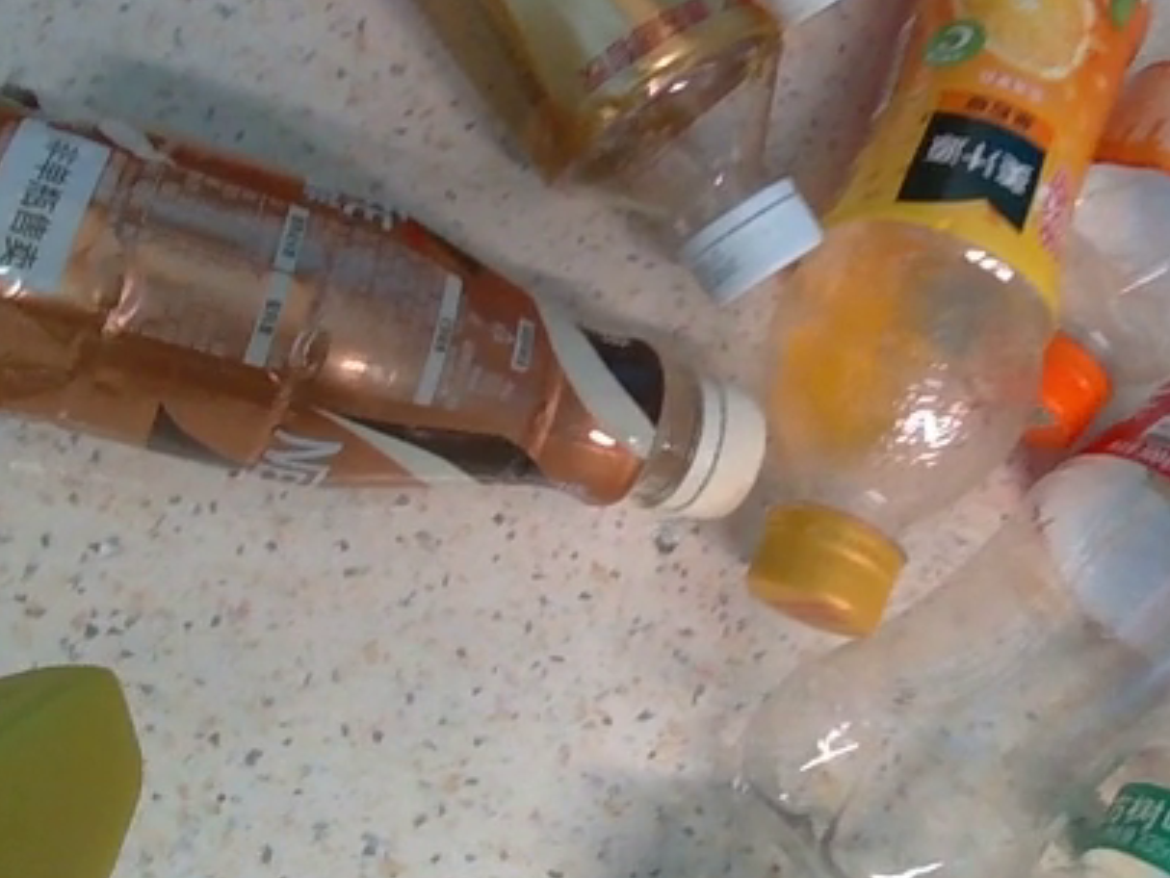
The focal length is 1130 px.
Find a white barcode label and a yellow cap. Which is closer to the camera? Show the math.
White barcode label: pixel (41, 192), depth ≈ 17.5 cm
Yellow cap: pixel (824, 567), depth ≈ 23.1 cm
Compare the depths: 17.5 < 23.1
Closer: white barcode label
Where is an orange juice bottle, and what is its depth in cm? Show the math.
Location: (914, 322)
Opposite edges: (829, 222), (1054, 286)
Size in pixels = √((1054 − 829)² + (286 − 222)²) = 234 px
Real size ≈ 5.2 cm
Distance = focal length × real size / size in pixels = 1130 × 5.2 / 234 = 25.1 cm
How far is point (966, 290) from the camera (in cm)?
24.4
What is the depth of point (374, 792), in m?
0.227
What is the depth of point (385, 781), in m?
0.228
